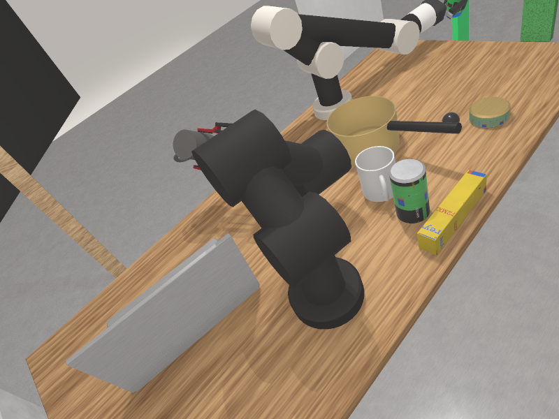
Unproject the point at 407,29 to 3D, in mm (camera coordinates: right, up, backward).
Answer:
(381, 534, -1119)

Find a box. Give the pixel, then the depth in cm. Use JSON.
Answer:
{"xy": [451, 211], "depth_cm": 69.8}

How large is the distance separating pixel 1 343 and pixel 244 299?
2.19 metres

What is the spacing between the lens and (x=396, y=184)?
0.70 metres

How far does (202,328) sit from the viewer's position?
28.80 inches

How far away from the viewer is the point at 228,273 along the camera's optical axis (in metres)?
0.69

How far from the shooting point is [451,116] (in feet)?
2.95

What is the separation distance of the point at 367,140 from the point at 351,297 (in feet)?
1.29

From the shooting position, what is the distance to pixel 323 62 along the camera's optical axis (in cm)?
101.4

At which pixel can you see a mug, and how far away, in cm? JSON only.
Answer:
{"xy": [188, 144], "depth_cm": 85.8}

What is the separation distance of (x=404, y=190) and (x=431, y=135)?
0.31 meters

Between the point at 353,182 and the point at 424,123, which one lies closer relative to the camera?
the point at 424,123

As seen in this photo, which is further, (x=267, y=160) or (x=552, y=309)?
(x=552, y=309)

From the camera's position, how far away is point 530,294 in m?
1.40

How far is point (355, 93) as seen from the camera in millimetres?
1195

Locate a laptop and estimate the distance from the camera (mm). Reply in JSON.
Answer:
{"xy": [168, 317], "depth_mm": 646}

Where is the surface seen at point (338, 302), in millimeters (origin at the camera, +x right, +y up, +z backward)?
(103, -163, -658)

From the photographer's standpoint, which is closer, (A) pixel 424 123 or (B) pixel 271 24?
(A) pixel 424 123

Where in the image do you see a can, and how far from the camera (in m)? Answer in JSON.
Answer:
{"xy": [410, 190], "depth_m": 0.699}

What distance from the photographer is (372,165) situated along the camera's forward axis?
86.5 centimetres

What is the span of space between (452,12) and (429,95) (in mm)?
335
